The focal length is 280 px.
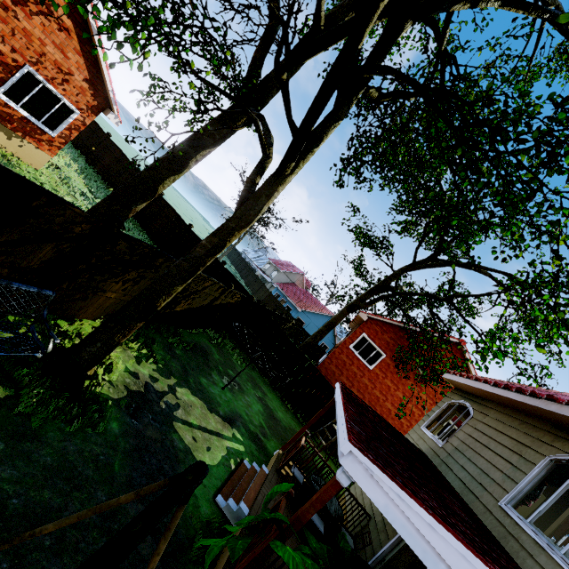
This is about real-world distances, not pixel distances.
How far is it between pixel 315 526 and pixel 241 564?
2.68 meters

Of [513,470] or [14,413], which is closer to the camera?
[14,413]

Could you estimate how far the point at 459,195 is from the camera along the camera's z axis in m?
4.48

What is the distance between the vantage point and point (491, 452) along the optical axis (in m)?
6.65

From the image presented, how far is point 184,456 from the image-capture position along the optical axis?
19.5 feet

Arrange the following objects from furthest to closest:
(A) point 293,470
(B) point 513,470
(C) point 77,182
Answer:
(C) point 77,182 > (A) point 293,470 > (B) point 513,470

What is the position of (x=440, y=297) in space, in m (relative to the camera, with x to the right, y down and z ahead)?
(7.12, 0.59, 12.98)

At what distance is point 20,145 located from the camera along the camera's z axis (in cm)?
1048

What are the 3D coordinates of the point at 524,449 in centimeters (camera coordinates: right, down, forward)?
(505, 346, 597)

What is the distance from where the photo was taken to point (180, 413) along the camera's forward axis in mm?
6914

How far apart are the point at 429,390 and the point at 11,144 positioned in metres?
23.7

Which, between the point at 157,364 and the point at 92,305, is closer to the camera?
the point at 92,305

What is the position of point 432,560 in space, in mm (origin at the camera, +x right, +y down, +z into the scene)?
(1776, 3313, 3414)

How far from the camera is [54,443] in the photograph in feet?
13.4

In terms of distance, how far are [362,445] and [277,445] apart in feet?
23.3

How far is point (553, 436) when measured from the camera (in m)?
5.69

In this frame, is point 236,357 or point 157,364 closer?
point 157,364

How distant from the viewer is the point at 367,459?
3.71 metres

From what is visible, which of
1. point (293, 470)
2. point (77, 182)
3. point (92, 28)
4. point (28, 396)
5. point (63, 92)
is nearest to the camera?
point (28, 396)

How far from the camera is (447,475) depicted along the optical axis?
7.14 meters

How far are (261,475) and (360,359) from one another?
13.3m

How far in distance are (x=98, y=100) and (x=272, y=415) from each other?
1437 cm

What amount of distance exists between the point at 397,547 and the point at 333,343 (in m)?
40.3
